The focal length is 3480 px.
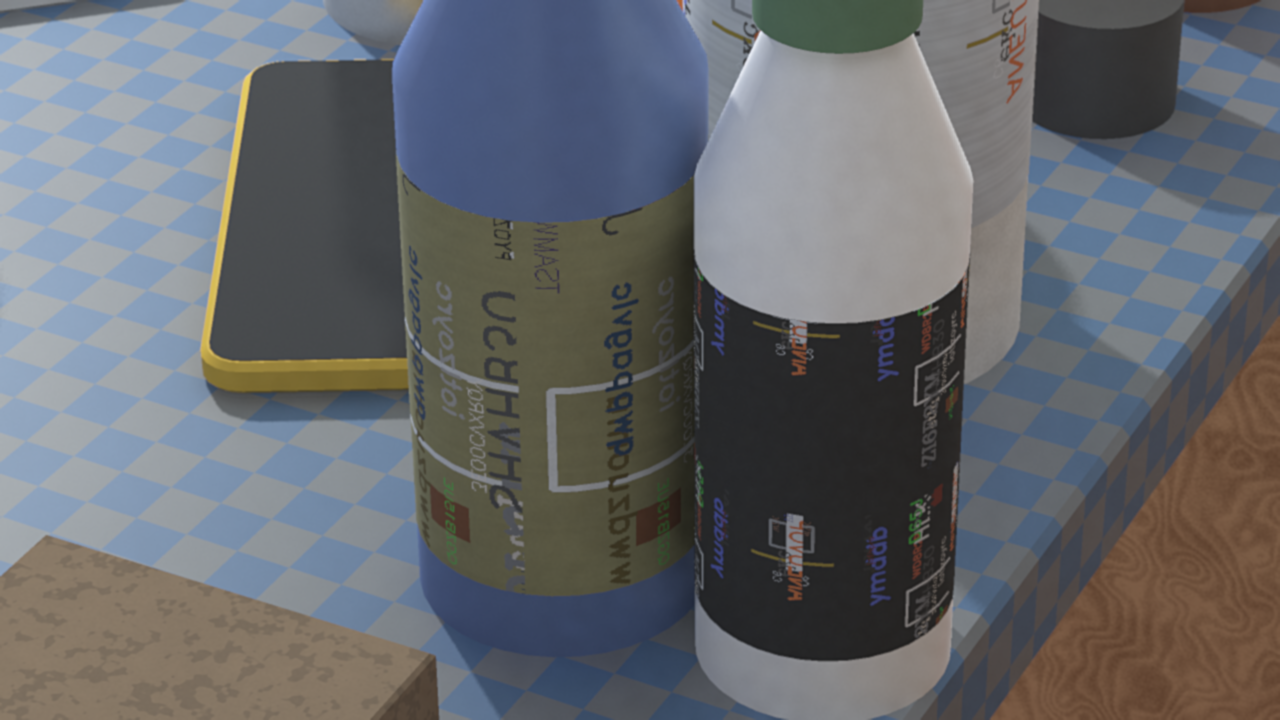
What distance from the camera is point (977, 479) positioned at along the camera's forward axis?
73.4 centimetres

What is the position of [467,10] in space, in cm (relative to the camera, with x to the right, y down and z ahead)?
(-3.1, -6.3, 62.4)

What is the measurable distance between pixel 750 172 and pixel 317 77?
279 mm

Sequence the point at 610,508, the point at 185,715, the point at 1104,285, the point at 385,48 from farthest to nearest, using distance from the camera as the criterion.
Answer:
1. the point at 385,48
2. the point at 1104,285
3. the point at 610,508
4. the point at 185,715

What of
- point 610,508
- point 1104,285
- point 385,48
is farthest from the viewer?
point 385,48

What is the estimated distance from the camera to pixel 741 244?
0.616m

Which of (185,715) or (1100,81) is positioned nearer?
(185,715)

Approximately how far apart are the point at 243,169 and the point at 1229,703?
0.751 metres

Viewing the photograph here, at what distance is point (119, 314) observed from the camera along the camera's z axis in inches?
31.21

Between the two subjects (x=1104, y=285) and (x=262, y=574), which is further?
(x=1104, y=285)

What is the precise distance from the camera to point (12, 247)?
818 mm

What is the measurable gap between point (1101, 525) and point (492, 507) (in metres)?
0.151

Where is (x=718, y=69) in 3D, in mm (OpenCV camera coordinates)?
(16, -61, 731)

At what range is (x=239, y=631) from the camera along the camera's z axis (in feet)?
2.013

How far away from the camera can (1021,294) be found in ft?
2.612

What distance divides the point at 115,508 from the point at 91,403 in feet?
0.135

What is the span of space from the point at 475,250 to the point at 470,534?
0.066 m

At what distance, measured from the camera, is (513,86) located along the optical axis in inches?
24.44

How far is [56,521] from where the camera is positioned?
725 millimetres

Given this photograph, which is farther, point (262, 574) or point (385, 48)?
point (385, 48)

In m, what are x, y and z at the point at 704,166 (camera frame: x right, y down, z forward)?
(0.012, -0.035, 0.626)

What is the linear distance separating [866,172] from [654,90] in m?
0.045

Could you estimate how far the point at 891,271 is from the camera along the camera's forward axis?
2.011 feet
